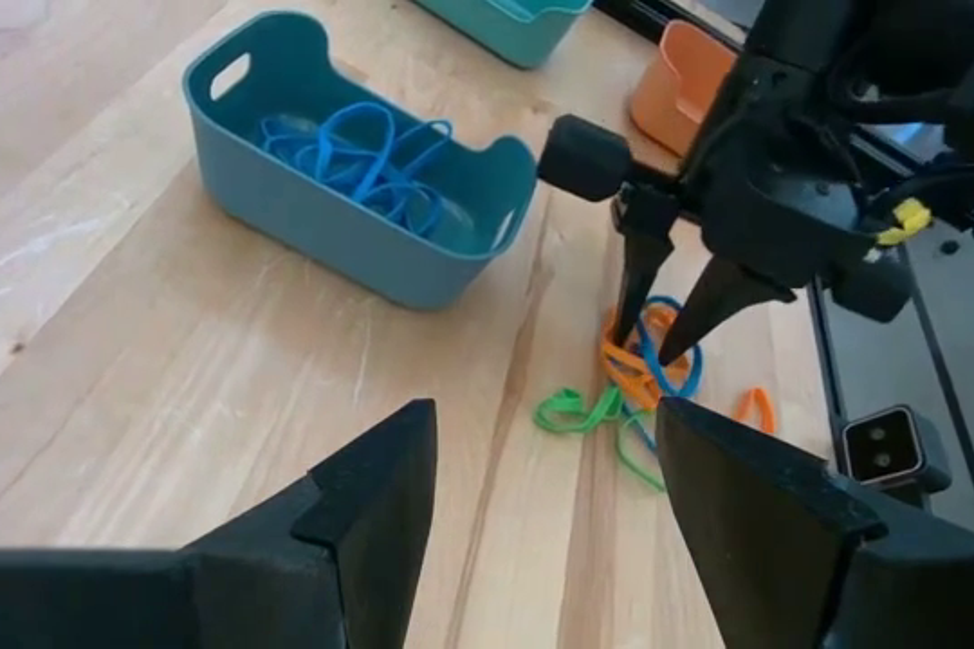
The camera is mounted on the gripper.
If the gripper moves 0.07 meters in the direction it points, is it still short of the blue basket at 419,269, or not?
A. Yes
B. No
A
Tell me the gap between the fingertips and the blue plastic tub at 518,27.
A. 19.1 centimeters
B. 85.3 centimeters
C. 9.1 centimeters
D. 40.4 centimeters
D
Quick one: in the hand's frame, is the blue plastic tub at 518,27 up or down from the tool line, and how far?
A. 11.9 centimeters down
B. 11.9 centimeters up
B
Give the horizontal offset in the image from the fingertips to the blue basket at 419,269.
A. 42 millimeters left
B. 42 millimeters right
A
